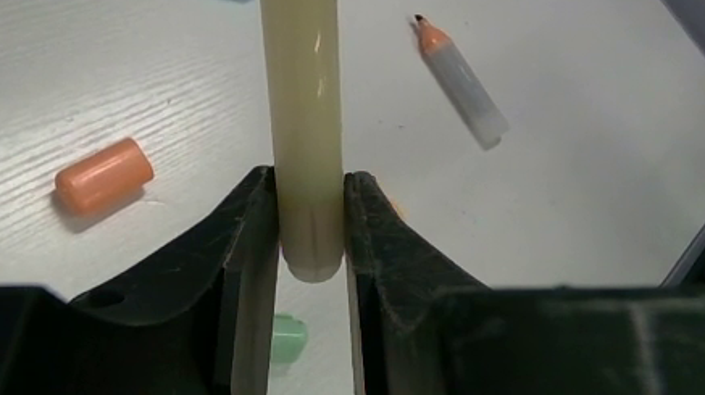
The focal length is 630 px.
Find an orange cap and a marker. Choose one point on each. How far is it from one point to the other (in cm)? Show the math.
Orange cap: pixel (104, 178), depth ≈ 28.5 cm
Marker: pixel (441, 55), depth ≈ 44.1 cm
Offset in the image plane ≈ 19.1 cm
Depth offset = 44.1 - 28.5 = 15.6 cm
Distance = sqrt(offset in the image plane^2 + depth offset^2) = sqrt(19.1^2 + 15.6^2) = 24.7 cm
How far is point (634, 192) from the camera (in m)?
0.488
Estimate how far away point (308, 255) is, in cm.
12.8
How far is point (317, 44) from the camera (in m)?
0.114
